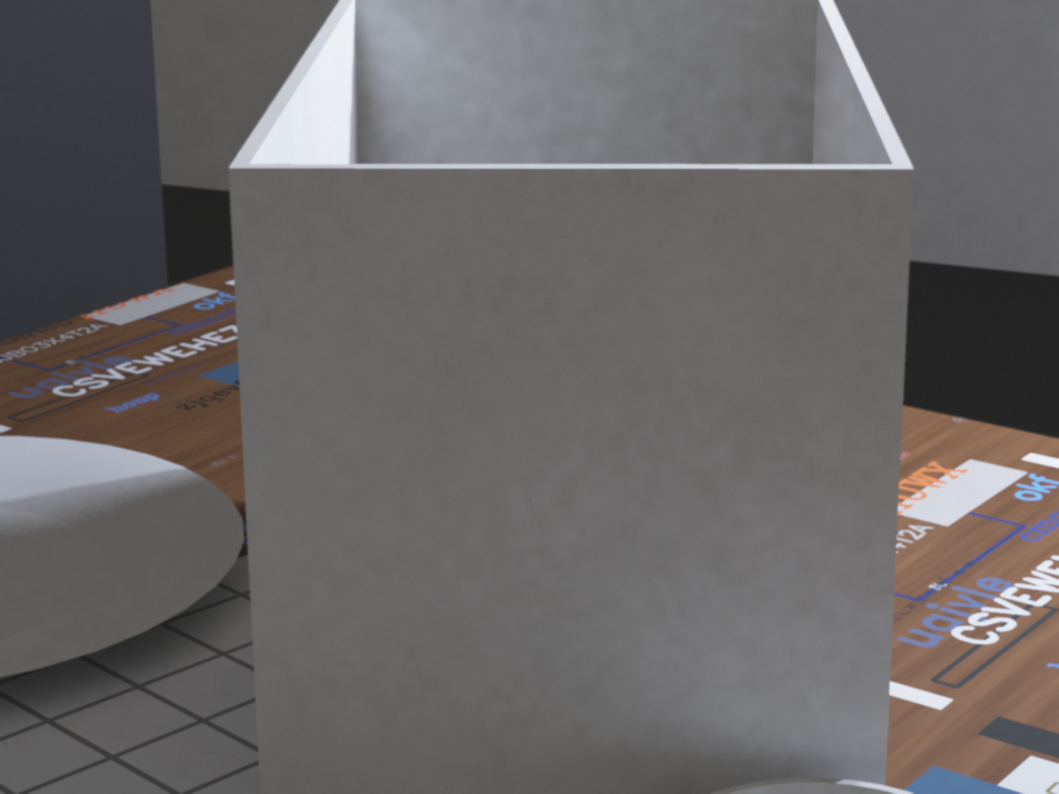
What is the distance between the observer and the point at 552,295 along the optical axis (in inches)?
27.93

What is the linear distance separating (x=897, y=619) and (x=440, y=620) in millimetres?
249

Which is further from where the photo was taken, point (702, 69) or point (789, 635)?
point (702, 69)

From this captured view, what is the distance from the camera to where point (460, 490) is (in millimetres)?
731

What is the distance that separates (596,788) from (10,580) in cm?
30.5

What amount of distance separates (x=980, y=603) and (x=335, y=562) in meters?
0.31

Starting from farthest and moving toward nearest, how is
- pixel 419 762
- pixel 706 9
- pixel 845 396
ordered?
pixel 706 9 > pixel 419 762 > pixel 845 396

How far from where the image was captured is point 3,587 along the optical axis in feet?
3.12

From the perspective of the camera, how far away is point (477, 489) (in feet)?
2.40

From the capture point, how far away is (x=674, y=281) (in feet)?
2.32

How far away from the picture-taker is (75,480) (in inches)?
41.04

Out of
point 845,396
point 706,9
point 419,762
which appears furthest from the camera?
point 706,9

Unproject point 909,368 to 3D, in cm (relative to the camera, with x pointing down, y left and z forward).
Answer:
(-4.5, -59.3, 372.2)

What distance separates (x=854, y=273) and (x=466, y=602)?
0.16 m

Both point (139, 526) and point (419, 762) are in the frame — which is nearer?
point (419, 762)

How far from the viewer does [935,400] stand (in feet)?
11.73

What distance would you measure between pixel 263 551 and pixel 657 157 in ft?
1.07

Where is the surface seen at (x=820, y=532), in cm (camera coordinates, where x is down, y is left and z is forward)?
(4.1, -8.9, 73.1)

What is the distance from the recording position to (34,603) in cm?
93.5

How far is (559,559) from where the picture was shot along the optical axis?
2.419 feet

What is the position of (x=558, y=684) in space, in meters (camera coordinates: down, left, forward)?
(0.090, -0.009, 0.751)

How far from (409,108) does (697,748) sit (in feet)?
1.14
